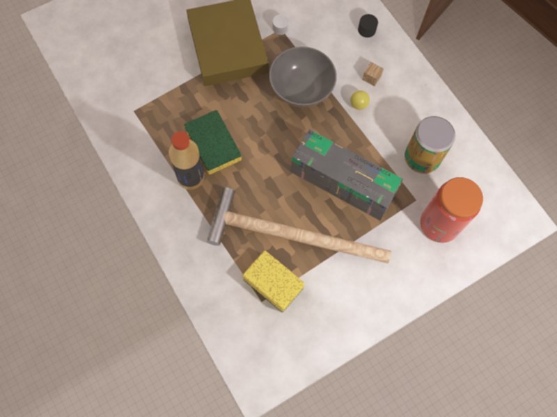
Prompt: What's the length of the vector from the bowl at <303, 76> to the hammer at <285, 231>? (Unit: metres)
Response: 0.35

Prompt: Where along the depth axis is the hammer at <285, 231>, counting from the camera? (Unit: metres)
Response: 1.21

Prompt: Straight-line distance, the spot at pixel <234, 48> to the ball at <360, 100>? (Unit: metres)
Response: 0.28

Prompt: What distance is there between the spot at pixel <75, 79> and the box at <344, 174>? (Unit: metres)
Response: 0.60

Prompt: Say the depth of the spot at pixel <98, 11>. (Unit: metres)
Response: 1.40

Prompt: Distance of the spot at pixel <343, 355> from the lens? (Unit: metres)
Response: 1.16

